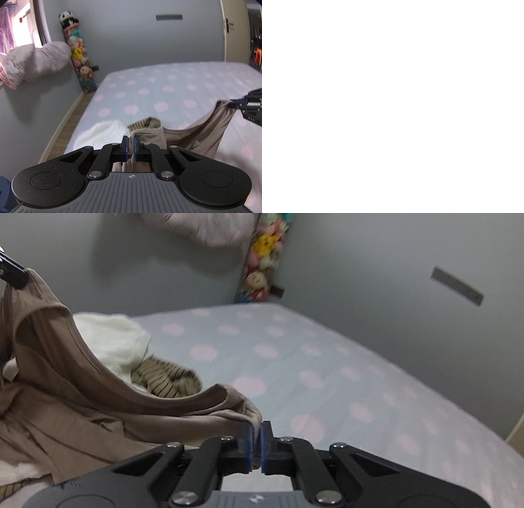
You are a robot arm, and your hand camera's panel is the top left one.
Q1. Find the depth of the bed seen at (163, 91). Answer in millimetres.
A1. 679 millimetres

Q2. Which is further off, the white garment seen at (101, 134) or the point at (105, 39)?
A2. the point at (105, 39)

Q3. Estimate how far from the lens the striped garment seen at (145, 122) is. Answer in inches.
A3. 18.6 inches

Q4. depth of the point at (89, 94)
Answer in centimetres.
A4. 183.2 centimetres

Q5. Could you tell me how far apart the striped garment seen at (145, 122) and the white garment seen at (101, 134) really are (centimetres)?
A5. 17.3 centimetres

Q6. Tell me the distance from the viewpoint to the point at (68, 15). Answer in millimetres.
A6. 1131 millimetres

